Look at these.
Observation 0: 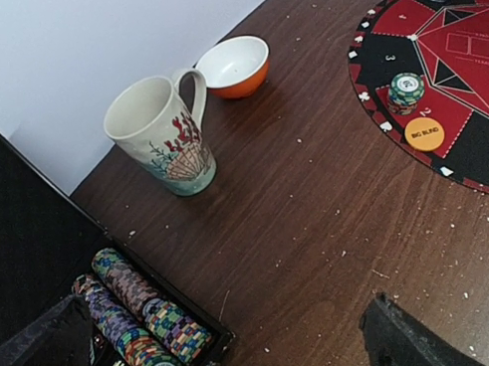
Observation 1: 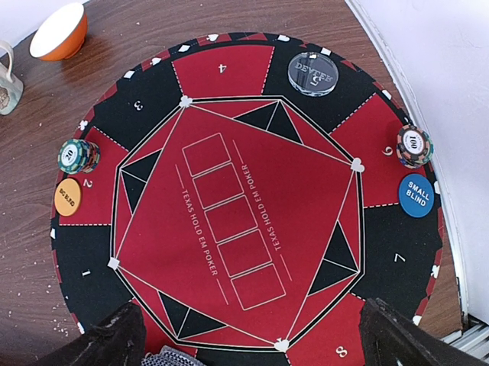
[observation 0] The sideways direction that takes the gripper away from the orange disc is left.
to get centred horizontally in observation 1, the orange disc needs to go right.
